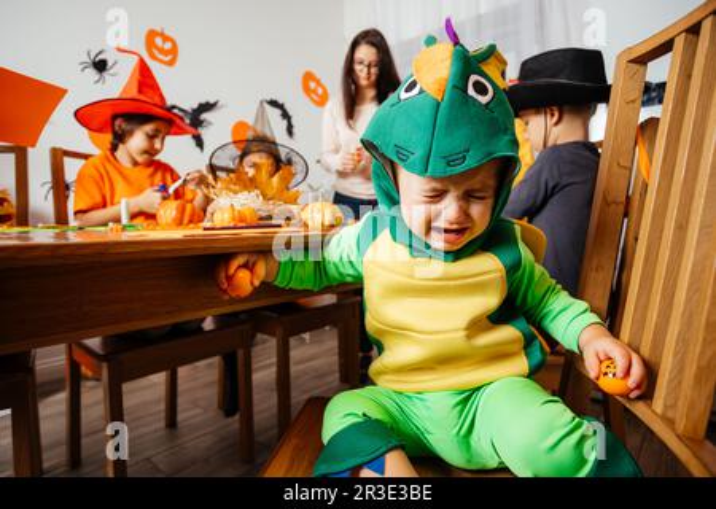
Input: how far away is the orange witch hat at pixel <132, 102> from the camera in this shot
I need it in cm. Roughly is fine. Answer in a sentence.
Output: From where the picture was taken, the orange witch hat at pixel <132, 102> is about 162 cm away.
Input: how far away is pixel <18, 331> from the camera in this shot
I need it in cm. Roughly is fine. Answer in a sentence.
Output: From where the picture was taken, pixel <18, 331> is about 70 cm away.
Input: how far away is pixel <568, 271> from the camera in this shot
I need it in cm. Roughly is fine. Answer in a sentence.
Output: From where the picture was taken, pixel <568, 271> is about 129 cm away.
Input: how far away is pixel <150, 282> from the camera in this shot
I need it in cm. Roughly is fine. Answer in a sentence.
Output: From where the picture was taken, pixel <150, 282> is about 81 cm away.
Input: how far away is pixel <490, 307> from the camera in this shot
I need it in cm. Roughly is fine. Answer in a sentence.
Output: From where the picture was taken, pixel <490, 307> is about 86 cm away.
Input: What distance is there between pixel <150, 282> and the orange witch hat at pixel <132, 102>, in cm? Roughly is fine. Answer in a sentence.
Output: The actual distance between pixel <150, 282> and the orange witch hat at pixel <132, 102> is close to 104 cm.
